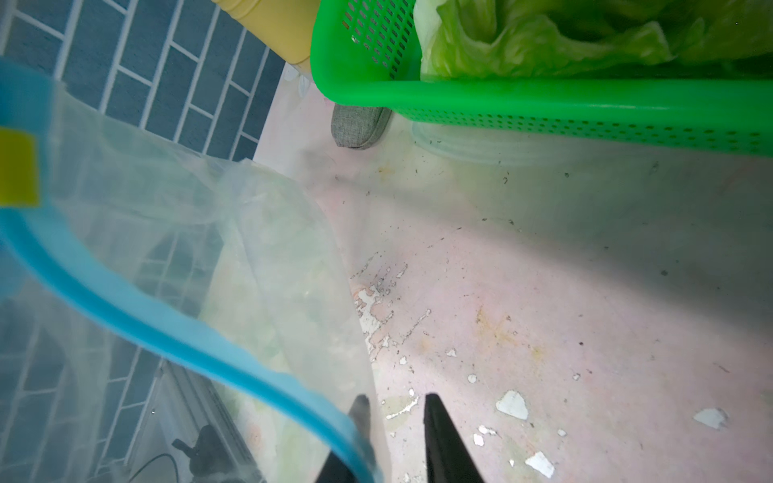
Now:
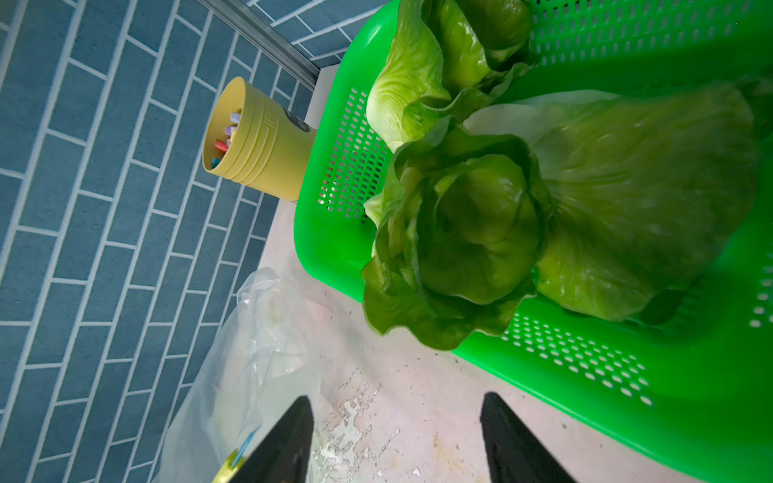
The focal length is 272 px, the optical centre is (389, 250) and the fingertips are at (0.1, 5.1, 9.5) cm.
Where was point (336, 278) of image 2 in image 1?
[373, 88]
